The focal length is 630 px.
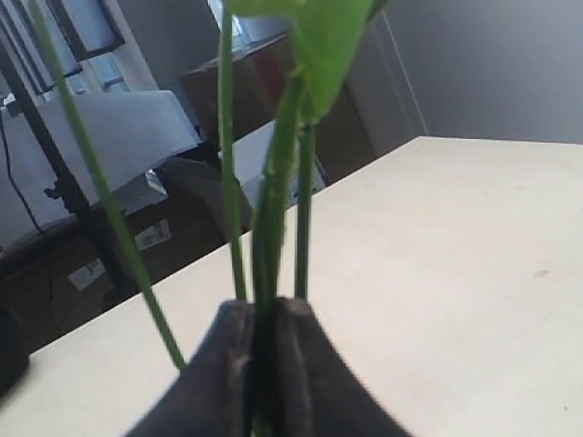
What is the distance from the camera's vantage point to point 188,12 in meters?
3.032

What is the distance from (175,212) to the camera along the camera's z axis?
7.750ft

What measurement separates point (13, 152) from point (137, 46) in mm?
1462

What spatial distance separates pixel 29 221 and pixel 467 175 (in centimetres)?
173.4

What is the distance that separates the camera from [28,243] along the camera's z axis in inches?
82.34

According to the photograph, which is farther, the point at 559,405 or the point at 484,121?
the point at 484,121

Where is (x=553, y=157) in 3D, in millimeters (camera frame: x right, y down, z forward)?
(256, -61, 628)

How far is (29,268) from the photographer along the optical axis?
83.14 inches

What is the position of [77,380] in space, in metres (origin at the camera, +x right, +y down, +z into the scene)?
(-0.205, 0.154, 0.609)

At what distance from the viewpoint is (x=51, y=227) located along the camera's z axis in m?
2.059

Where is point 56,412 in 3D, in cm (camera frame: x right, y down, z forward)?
(-20.8, 17.1, 56.6)

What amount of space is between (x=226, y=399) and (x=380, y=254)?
0.510m

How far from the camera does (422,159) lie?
77.8cm

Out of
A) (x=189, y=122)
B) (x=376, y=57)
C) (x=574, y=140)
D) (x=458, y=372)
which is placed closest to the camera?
(x=458, y=372)

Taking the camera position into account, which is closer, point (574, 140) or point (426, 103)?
point (574, 140)

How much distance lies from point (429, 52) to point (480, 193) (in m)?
0.847

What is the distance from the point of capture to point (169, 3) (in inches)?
121.34

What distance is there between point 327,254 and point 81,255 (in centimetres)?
173.7

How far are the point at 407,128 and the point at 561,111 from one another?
1.806 feet

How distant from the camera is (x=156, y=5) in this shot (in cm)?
313.6

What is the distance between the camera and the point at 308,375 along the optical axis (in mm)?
90

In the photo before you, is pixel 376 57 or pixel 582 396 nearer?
pixel 582 396

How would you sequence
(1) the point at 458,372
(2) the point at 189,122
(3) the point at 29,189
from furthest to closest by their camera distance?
1. (2) the point at 189,122
2. (3) the point at 29,189
3. (1) the point at 458,372
